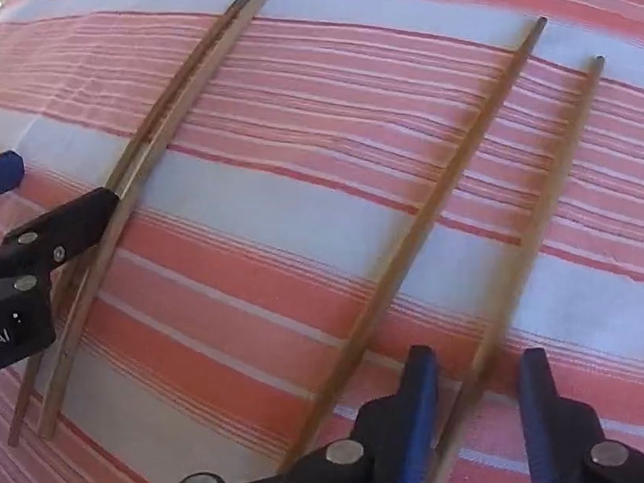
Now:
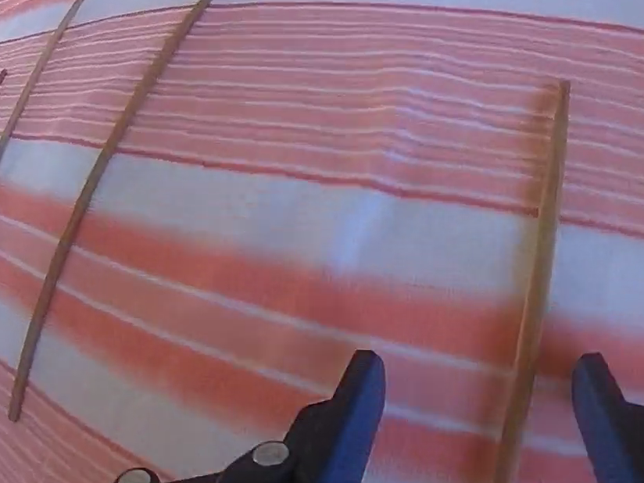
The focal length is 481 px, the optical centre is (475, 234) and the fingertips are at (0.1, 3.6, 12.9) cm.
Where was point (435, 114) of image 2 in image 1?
out of view
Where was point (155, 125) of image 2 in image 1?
[533, 207]
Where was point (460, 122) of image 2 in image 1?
out of view
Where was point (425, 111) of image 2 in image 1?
out of view
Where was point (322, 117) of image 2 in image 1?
out of view
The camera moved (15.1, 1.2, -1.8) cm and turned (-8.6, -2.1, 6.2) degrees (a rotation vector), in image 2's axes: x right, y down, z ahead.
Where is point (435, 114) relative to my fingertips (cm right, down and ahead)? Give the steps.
In image 1: out of view, so can't triangulate
Depth ≈ 15.4 cm
Right of the camera = (x − centre x) × depth ÷ focal length = (435 − 475) × 15.4 ÷ 481 = -1.3 cm
Down from the camera = (y − centre y) × depth ÷ focal length = (114 − 234) × 15.4 ÷ 481 = -3.8 cm
From the fingertips = (right, down, depth) − fingertips = (-1.3, -3.8, 15.4) − (0.1, 3.6, 12.9) = (-1.4, -7.4, 2.5) cm
Between the fingers? no
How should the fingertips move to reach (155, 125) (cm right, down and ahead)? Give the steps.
In image 1: (533, 207)
Lens distortion: too large to triangulate
Depth ≈ 16.3 cm
Right of the camera ≈ -13.2 cm
Down from the camera ≈ -4.5 cm
From the fingertips = (right, down, depth) − fingertips = (-13.2, -4.5, 16.3) − (0.1, 3.6, 12.9) = (-13.3, -8.1, 3.4) cm
Between the fingers? no
